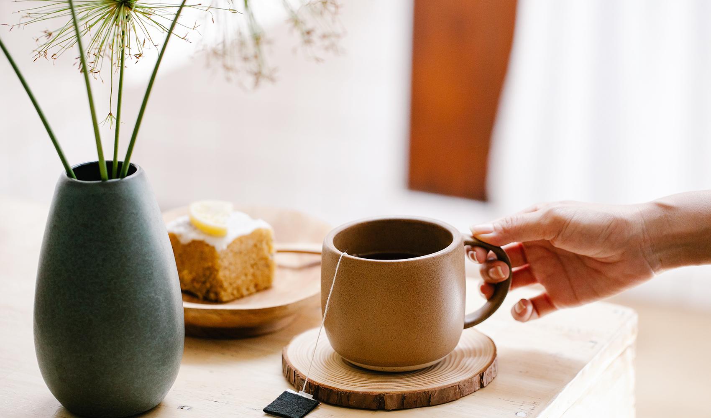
**Please tell me the depth of the slice of cake located at <222, 251> as seen from the camera. No need to be exact.**
Approx. 0.82 m.

**How far off is the ceramic mug located at <399, 291> from whoever took this picture? No need to be exact.**
Approx. 0.65 m.

**I need the actual distance from the wooden coaster located at <386, 384> to the slice of cake located at <222, 251>, not the on-screen one. No need to be exact.**
Approx. 0.21 m.

**The wooden coaster located at <386, 384> — depth? No need to be exact.**
Approx. 0.67 m.

**what depth is pixel <335, 320> at
No need to be exact.**
Approx. 0.67 m.

**what is distance of the tea bag string located at <323, 319> to the camera
No need to be exact.**
Approx. 0.69 m.

